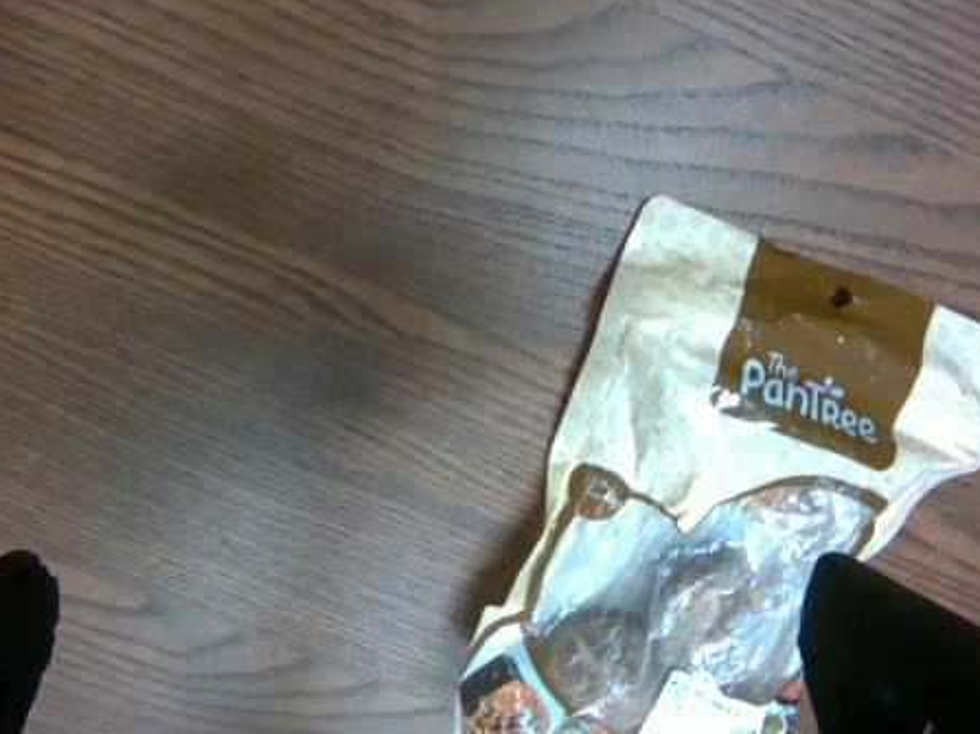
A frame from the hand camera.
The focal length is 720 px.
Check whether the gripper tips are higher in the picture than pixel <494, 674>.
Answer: Yes.
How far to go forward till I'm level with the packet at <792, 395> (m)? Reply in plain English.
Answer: In the pointing direction, the distance still to close between the jaws and the packet at <792, 395> is 0.144 m.
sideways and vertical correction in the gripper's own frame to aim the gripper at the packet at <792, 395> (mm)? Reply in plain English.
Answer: Aligning the claw with the packet at <792, 395> in the gripper's own frame takes 132 mm right and 54 mm down.
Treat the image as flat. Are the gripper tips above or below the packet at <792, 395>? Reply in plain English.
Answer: The gripper tips appear below the packet at <792, 395> in the image.
